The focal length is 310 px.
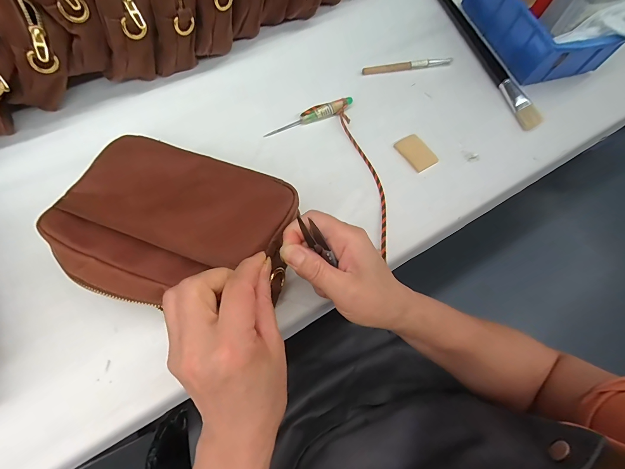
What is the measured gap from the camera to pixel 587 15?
0.40 m

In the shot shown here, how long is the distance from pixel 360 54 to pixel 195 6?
224 millimetres

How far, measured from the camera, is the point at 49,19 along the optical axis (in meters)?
0.29

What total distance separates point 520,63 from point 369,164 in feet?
0.91

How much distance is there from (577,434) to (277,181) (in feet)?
0.92

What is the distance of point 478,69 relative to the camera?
1.441 feet

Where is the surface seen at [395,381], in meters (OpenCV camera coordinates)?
(0.102, 0.180, 0.381)

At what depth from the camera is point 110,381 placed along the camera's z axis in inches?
10.44

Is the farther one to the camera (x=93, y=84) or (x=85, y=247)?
(x=93, y=84)

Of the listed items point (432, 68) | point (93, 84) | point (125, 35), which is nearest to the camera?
point (125, 35)

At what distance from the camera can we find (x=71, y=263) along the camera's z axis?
24.1cm

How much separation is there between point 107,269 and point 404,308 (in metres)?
0.23

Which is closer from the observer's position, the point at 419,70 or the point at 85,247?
the point at 85,247

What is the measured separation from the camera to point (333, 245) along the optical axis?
24.1cm

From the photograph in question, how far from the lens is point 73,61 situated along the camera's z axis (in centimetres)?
32.9

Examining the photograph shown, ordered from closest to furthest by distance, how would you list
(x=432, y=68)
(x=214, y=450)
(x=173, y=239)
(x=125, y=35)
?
(x=214, y=450) → (x=173, y=239) → (x=125, y=35) → (x=432, y=68)

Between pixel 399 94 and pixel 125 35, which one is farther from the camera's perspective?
pixel 399 94

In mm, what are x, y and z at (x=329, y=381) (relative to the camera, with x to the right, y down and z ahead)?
(24, 205, 436)

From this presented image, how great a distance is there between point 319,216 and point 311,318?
107mm

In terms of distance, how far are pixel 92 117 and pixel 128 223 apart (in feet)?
0.73

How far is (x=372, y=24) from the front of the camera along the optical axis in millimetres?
476

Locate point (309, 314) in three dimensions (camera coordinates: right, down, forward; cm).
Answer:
(-0.3, 7.6, 29.5)

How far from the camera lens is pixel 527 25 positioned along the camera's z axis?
398 mm
